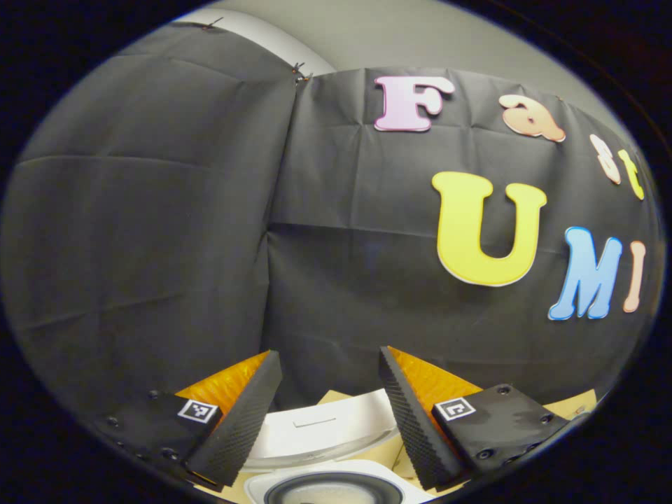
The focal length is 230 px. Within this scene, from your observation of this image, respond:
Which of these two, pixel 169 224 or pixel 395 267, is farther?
pixel 395 267

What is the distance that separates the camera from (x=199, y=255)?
52.7cm

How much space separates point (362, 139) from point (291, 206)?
13.52 inches

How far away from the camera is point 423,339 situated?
1.908ft

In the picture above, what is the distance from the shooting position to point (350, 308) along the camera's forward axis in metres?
0.651

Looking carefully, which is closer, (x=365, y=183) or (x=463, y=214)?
(x=463, y=214)

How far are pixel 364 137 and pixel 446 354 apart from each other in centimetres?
81.1

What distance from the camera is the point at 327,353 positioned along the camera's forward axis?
680mm

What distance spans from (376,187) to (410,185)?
0.102 metres

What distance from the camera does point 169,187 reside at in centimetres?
42.8

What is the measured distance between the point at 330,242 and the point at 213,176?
1.360 ft

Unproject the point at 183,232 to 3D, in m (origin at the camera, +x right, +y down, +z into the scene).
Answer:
(-0.397, -0.061, 0.483)

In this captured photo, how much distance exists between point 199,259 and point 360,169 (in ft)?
1.822

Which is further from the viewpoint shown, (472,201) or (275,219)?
(275,219)

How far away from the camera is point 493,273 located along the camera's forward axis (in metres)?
0.499

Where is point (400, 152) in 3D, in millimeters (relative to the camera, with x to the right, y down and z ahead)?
(195, -338, 593)

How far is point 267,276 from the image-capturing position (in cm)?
73.1

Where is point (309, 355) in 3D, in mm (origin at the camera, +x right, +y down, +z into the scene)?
(-92, 418, 710)

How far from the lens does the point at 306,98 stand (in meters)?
0.700

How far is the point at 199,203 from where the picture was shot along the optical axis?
50.9 centimetres

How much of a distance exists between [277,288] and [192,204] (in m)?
0.407
